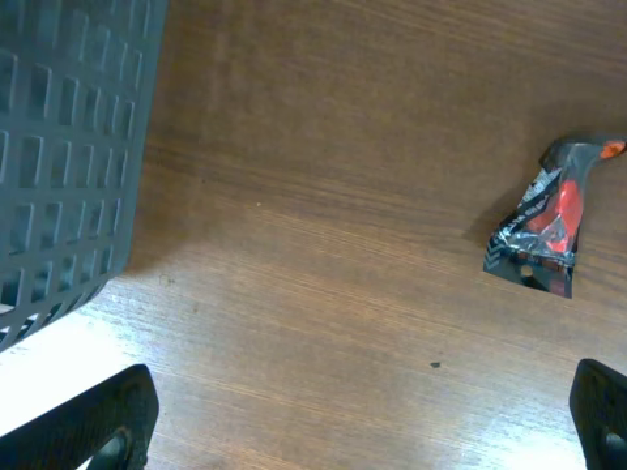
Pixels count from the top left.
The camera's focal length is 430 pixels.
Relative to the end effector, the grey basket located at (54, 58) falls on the left.
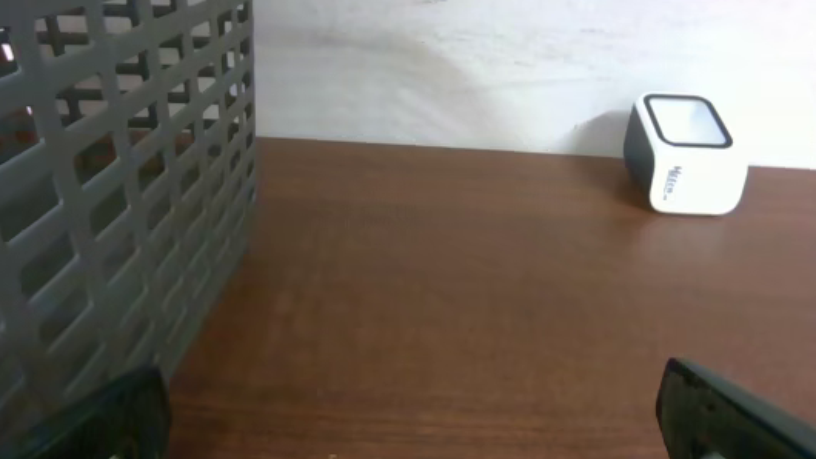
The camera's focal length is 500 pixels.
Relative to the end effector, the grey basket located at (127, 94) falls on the left.
